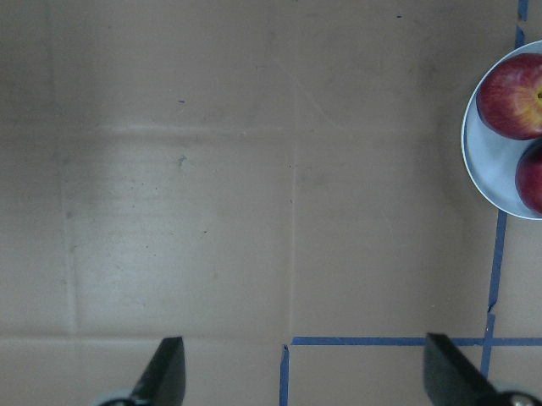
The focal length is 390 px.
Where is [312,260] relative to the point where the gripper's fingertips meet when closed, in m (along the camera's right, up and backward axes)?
(0.030, -0.007, -0.276)

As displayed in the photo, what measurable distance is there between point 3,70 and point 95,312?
0.899 feet

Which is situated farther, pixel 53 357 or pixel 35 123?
pixel 53 357

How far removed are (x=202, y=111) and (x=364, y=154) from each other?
177 mm

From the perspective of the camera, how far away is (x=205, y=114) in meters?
0.41

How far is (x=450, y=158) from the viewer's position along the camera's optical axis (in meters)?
0.42

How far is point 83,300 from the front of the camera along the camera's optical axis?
1.437 ft

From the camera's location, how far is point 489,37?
0.40 m

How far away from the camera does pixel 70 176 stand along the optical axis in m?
0.42

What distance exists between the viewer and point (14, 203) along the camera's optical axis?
0.42 metres

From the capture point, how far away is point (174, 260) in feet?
1.42

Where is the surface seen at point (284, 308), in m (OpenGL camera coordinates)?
(0.009, -0.123, -0.444)

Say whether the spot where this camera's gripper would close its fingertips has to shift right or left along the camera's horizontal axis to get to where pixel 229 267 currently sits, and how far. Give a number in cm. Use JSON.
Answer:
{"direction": "left", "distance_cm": 6.2}

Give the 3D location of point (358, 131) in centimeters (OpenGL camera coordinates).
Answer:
(8.7, 7.3, -41.4)

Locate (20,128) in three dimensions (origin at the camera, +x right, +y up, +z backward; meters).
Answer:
(-0.267, 0.075, -0.407)

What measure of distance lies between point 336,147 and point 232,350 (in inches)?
10.20

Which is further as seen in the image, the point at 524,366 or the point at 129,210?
the point at 524,366

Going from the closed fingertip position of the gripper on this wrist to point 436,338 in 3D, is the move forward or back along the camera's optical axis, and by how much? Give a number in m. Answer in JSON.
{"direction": "back", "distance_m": 0.022}

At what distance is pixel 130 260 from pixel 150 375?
339 millimetres

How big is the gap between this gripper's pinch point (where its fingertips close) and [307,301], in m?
0.29

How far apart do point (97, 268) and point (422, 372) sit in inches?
15.41

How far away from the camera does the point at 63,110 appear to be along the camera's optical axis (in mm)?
405

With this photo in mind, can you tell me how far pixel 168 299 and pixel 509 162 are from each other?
15.74 inches

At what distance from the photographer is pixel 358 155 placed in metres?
0.42

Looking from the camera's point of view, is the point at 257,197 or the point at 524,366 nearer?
the point at 257,197
